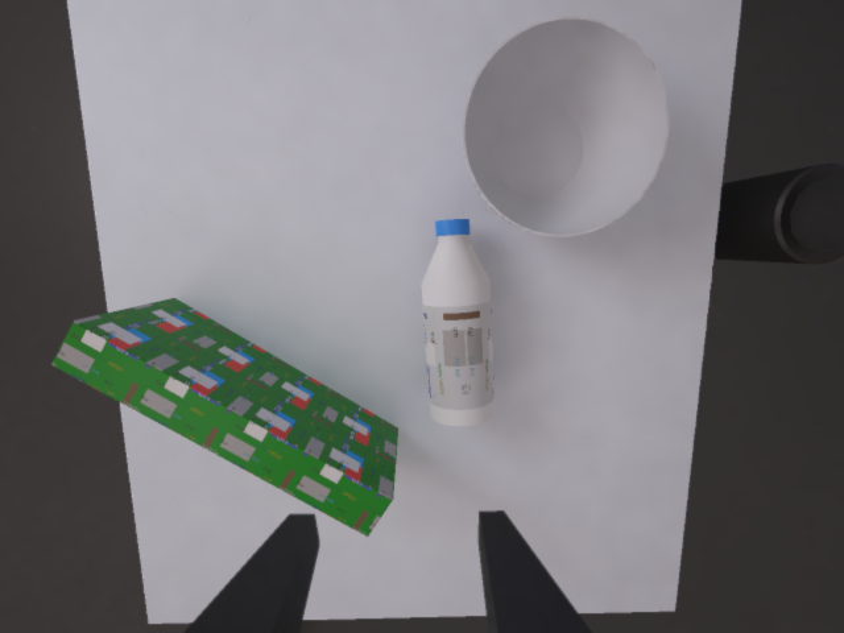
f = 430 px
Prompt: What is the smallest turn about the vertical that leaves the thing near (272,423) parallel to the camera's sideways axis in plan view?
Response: 32°

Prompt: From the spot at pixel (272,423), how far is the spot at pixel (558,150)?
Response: 34 cm

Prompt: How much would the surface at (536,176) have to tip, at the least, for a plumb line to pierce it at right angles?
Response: 0°

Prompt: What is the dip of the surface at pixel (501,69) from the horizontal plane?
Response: 67°

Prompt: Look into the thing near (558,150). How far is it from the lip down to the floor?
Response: 7 cm

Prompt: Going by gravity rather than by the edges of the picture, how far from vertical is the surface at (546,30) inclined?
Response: 10°

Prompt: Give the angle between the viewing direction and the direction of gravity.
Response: 10°

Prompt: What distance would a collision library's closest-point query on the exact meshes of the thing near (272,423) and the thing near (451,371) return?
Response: 4 cm

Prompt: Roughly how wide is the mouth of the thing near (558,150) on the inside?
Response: 15 cm

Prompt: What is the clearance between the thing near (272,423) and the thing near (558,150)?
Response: 22 cm

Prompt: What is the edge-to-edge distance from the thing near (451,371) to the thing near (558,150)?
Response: 2 cm

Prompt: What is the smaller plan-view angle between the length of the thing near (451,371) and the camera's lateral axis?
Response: 86°

